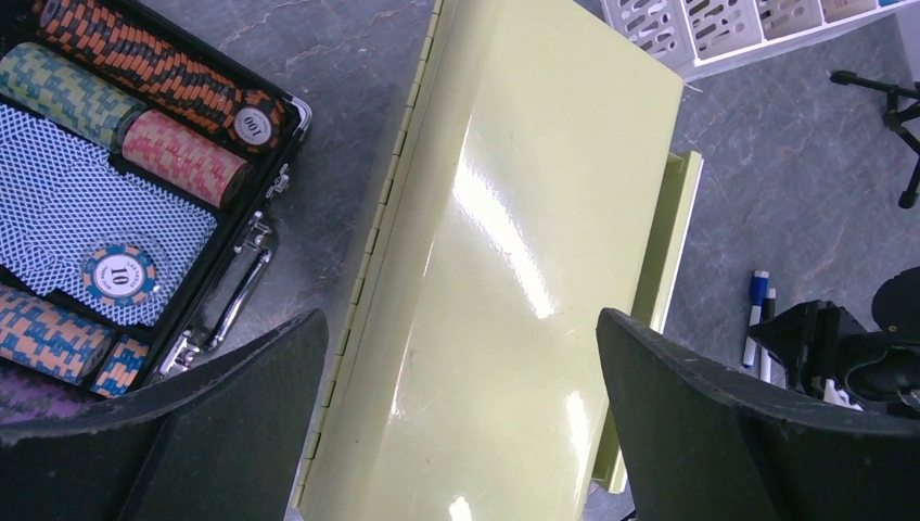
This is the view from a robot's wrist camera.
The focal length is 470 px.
The sideways correction needed to align the end effector with the case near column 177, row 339 is 0.195 m to the left.
To be level with the case, the gripper must still advance 0.082 m.
